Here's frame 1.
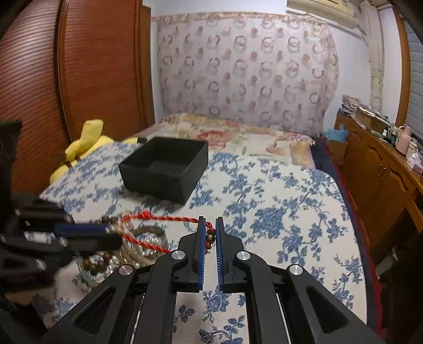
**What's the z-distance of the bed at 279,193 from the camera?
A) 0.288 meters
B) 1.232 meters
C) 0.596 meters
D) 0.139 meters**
A

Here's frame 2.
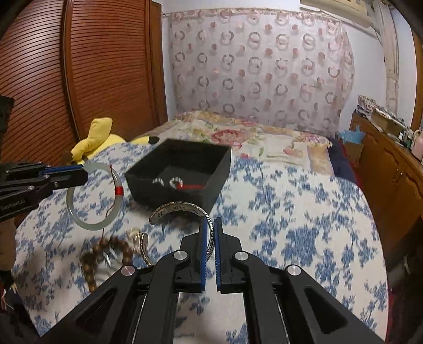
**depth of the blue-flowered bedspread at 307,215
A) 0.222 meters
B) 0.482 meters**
A

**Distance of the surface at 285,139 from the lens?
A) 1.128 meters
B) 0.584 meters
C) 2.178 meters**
A

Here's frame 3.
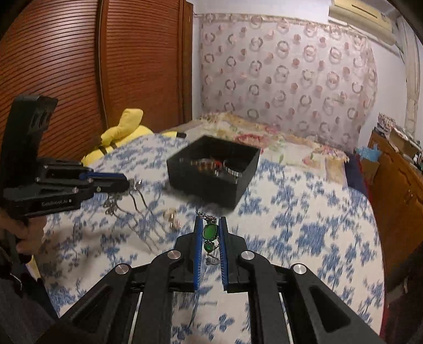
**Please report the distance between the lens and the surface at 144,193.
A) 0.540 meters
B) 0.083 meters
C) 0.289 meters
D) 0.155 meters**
C

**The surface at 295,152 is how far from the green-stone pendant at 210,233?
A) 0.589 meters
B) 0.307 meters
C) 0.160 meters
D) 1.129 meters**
D

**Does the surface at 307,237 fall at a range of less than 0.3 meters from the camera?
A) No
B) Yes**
B

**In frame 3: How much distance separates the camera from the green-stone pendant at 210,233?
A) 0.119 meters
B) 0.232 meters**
A

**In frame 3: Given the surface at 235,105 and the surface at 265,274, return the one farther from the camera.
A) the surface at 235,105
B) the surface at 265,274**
A

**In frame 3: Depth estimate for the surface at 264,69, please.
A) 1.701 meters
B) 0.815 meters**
A

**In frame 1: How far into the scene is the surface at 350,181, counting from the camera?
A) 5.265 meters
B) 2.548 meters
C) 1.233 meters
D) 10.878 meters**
C

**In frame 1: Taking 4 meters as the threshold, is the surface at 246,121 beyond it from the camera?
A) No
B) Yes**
A

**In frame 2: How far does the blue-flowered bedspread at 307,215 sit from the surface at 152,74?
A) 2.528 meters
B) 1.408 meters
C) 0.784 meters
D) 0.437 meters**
B

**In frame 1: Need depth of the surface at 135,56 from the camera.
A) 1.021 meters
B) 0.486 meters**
A

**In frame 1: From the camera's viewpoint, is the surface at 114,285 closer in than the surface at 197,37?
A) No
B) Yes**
B

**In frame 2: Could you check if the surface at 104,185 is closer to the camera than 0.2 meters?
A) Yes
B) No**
B

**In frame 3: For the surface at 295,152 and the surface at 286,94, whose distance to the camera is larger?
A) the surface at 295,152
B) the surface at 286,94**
B

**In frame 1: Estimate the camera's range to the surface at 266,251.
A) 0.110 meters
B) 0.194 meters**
B

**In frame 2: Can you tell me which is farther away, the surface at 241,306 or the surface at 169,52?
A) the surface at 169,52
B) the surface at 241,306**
A

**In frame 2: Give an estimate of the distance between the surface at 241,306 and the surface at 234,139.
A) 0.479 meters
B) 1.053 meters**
B

